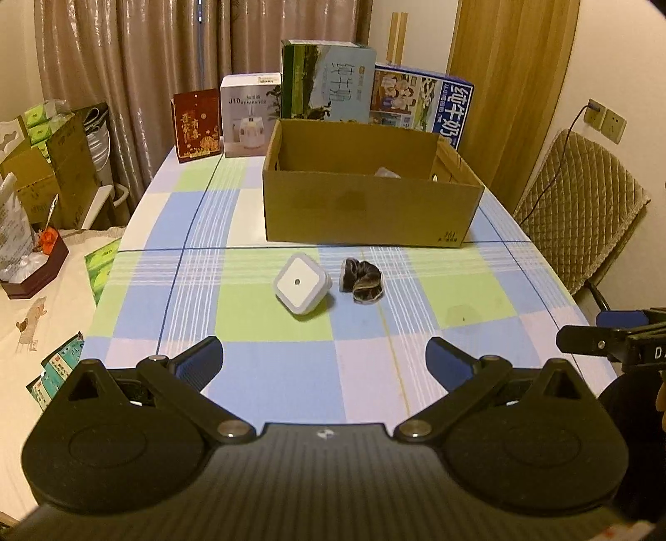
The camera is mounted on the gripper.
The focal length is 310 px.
Question: What depth does the camera see the point at (304, 397) at?
Answer: 12.4 inches

Question: Find how much deeper the point at (150, 50) is than the point at (508, 115) in this image.
Answer: 10.5 inches

Question: Check: the point at (329, 399) nearer than 6.3 inches to camera?
Answer: No

Question: Check whether the distance from the camera to the point at (214, 213) is below 30 inches.
Answer: Yes

